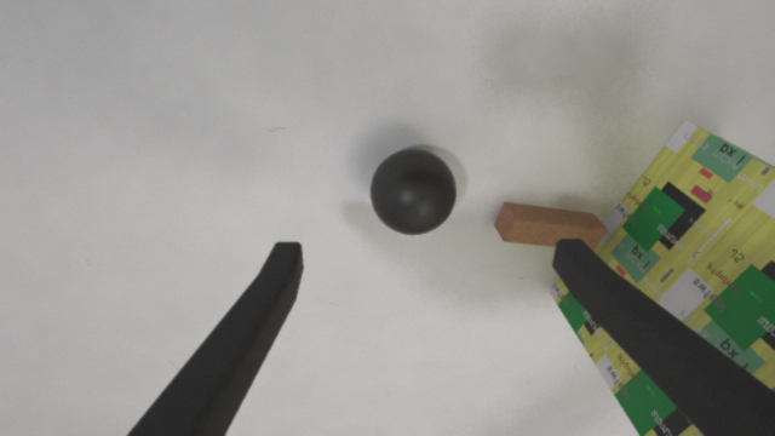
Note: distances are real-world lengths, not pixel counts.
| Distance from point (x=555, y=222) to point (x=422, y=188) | 8.5 centimeters |
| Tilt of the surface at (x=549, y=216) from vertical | 1° |
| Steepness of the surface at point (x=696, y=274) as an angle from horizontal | 90° |
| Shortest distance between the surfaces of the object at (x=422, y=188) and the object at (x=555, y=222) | 3.7 centimeters |
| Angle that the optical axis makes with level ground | 54° |
